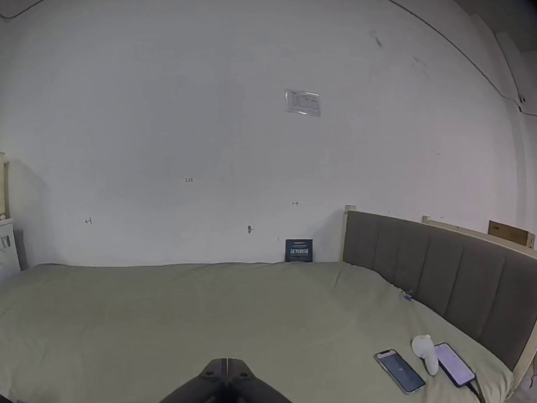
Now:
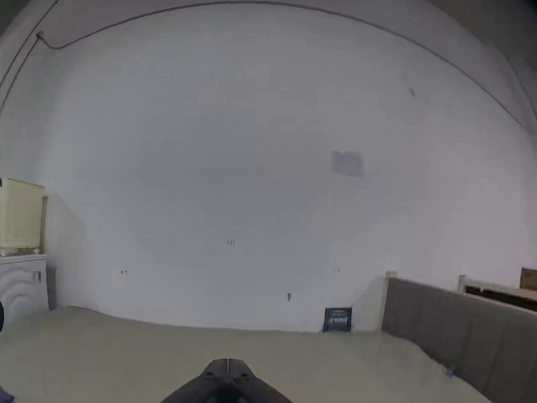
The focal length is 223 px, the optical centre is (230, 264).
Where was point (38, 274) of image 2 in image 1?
[6, 239]
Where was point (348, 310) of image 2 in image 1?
[309, 241]
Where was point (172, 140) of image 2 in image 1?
[128, 88]
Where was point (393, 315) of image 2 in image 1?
[352, 245]
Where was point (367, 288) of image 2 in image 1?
[326, 221]
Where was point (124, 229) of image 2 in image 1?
[84, 179]
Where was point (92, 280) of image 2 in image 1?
[58, 235]
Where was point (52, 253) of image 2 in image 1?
[17, 216]
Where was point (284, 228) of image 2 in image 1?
[240, 163]
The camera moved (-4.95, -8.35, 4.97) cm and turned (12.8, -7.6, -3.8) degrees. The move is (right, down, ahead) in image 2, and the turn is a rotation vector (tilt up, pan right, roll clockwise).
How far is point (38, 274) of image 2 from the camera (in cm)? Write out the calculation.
In image 1: (6, 239)
Lens distortion: too large to triangulate
Depth ≈ 109.2 cm
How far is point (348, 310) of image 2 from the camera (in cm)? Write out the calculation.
In image 1: (309, 241)
Lens distortion: too large to triangulate
Depth ≈ 118.3 cm
